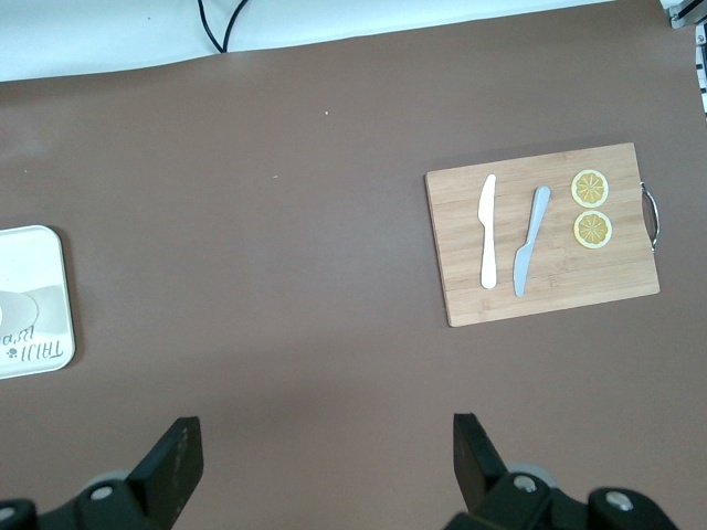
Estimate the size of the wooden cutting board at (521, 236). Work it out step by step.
Physical size ≈ 32.5 cm
Edges: (437, 250), (641, 217)
Size in pixels = √((641 − 437)² + (250 − 217)²) = 207 px
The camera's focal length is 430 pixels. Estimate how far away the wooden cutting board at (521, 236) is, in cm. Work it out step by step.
Distance from the camera = focal length × physical size / size in pixels = 430 × 32.5 / 207 = 67.5 cm
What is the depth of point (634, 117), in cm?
67.1
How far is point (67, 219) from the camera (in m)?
0.65
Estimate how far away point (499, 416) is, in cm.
64.8
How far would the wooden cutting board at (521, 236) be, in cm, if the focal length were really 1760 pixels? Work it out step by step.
Distance from the camera = focal length × physical size / size in pixels = 1760 × 32.5 / 207 = 276.3 cm
